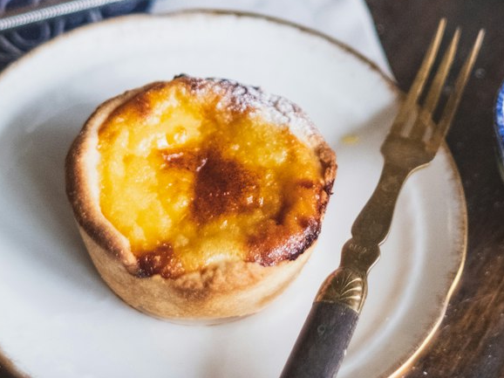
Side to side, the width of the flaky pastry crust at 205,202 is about 0.075m.
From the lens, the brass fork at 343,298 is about 0.526m away.
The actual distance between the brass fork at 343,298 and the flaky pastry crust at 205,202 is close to 0.048m.
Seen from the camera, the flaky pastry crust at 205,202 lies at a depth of 0.536m.
